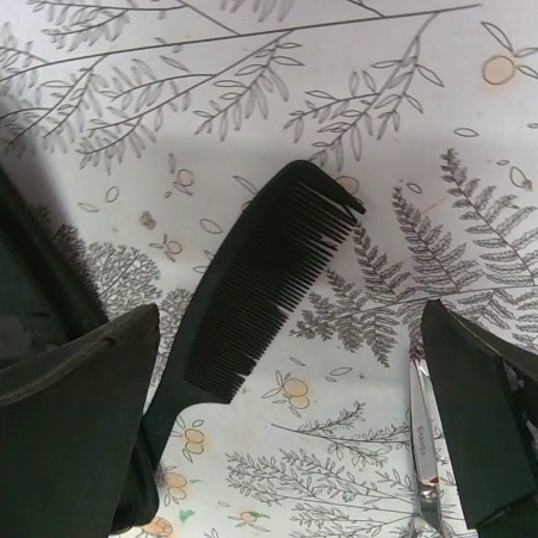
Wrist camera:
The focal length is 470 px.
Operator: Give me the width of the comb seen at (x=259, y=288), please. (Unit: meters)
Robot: Around 0.037 m
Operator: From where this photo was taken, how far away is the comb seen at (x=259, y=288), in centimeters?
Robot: Around 17.7 cm
